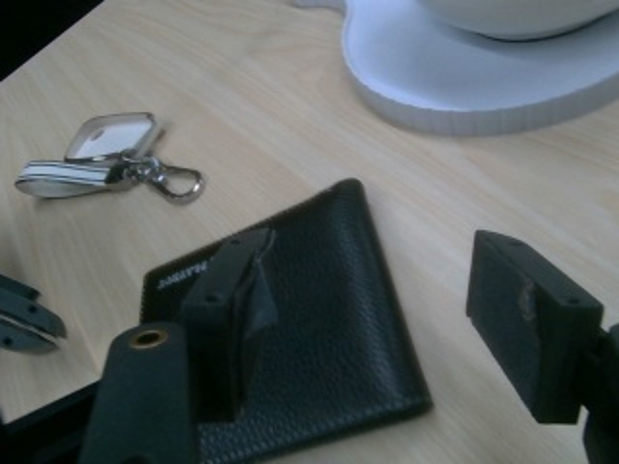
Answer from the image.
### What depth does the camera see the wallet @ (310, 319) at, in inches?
~6.0 inches

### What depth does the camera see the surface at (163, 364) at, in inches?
~2.5 inches

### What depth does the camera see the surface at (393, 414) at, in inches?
~5.0 inches

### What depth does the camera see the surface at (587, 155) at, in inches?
~6.3 inches

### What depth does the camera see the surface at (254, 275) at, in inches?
~3.3 inches

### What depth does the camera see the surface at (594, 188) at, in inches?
~6.0 inches

